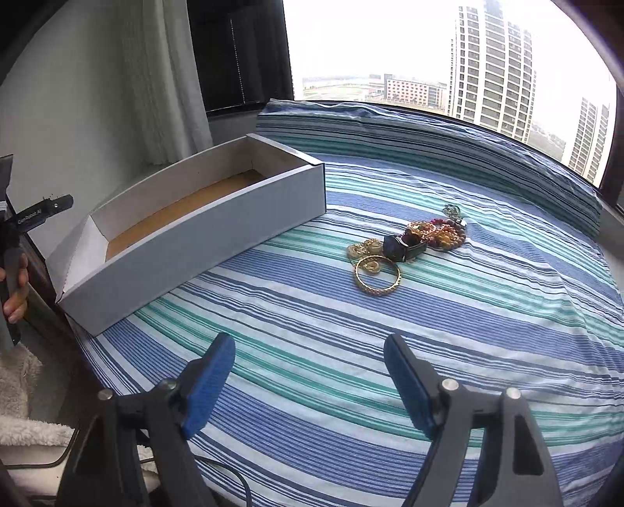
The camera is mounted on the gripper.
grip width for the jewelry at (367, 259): 6.7 cm.
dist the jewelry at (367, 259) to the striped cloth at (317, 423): 23.3 cm.
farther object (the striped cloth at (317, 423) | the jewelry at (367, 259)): The jewelry.
